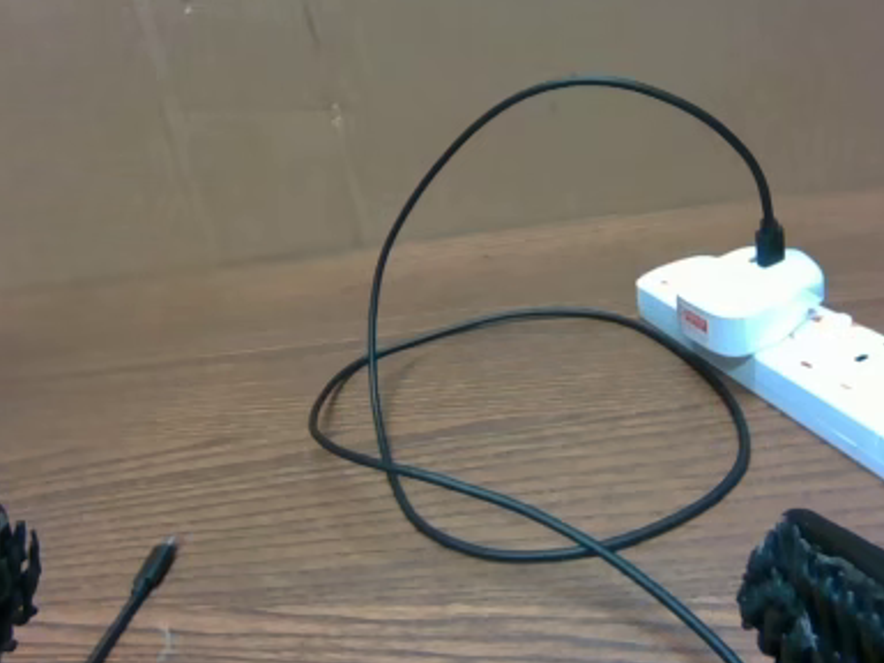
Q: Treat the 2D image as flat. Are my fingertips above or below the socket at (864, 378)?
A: In the 2D image, the fingertips are below the socket at (864, 378).
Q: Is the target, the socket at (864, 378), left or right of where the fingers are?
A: That's right.
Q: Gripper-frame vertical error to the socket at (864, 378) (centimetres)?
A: It's 11.5 cm down.
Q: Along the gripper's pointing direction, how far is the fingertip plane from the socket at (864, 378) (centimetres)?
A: Roughly 21.8 cm ahead of the tips.
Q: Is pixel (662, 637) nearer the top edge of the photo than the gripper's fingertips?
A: No.
